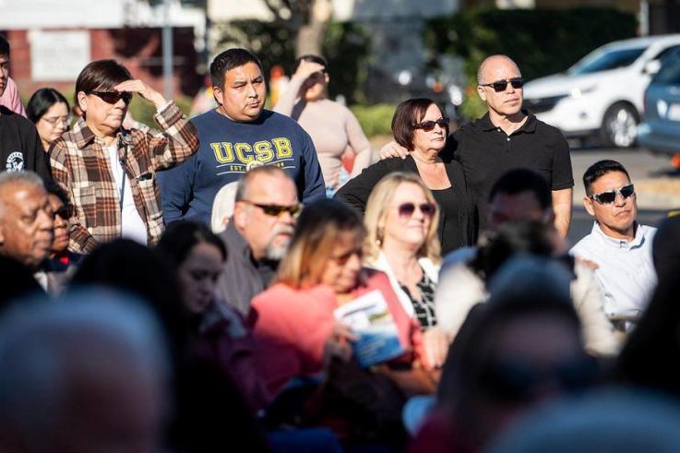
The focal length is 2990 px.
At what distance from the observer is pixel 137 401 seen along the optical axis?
17.4 ft

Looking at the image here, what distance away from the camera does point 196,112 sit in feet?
179

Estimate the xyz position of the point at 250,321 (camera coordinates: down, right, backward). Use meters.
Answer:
(0.37, -0.35, -11.78)

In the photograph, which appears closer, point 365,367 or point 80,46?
point 365,367

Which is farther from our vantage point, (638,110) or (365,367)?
(638,110)

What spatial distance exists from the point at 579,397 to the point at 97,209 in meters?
9.67

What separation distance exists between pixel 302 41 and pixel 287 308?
52.8 m

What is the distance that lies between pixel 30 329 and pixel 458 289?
677cm

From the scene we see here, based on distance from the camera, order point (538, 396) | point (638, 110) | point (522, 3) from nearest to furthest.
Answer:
point (538, 396), point (638, 110), point (522, 3)

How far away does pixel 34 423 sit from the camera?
5.29m

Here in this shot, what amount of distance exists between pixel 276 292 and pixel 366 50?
57.7 metres

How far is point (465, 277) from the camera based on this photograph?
11936 mm

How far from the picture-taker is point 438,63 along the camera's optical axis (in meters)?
70.0

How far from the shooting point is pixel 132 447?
540 cm

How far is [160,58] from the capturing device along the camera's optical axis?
224 feet

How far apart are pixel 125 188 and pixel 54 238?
239 centimetres

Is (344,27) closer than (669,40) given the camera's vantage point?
No

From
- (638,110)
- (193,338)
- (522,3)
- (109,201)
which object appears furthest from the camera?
(522,3)

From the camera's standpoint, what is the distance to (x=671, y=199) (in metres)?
36.4

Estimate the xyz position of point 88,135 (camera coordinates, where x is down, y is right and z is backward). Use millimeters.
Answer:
(-478, -1318, -15657)

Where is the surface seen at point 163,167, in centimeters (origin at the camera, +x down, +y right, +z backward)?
(-31, -93, -1581)

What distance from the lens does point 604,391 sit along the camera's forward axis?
20.0ft

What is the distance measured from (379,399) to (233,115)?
5593 mm
